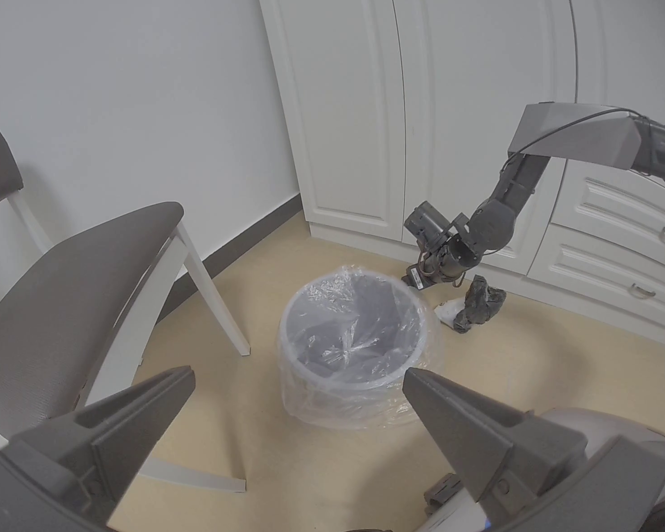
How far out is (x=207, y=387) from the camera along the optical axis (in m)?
0.51

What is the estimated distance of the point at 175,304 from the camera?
0.73 m

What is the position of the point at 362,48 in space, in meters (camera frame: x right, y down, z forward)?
(0.096, -0.540, 0.453)

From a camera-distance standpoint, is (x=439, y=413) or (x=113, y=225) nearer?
(x=439, y=413)

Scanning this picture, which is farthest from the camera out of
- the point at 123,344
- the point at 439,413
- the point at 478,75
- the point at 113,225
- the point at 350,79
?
the point at 350,79

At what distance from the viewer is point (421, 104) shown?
0.49m

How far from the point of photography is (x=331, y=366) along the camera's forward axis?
452mm

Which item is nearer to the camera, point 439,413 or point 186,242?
point 439,413

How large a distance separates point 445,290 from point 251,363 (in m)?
0.61

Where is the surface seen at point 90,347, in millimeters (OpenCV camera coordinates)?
(-186, 68, 118)

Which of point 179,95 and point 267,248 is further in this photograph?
point 267,248

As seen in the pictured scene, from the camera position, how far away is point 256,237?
40.13 inches

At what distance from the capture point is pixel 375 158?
25.28 inches

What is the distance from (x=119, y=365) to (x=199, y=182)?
732 mm

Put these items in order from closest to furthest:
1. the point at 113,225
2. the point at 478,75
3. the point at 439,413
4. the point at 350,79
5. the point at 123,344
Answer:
the point at 439,413
the point at 123,344
the point at 113,225
the point at 478,75
the point at 350,79

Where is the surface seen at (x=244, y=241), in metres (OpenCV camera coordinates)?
(-0.380, -0.107, 0.964)

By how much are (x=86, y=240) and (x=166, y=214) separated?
6.47 inches

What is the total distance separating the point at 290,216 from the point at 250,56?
2.525ft

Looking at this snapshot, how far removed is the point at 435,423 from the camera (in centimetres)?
7.3

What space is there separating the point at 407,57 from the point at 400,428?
2.676 ft

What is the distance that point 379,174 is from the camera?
66.8 centimetres

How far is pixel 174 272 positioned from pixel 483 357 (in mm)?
693

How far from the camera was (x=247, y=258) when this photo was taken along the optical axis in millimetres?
945
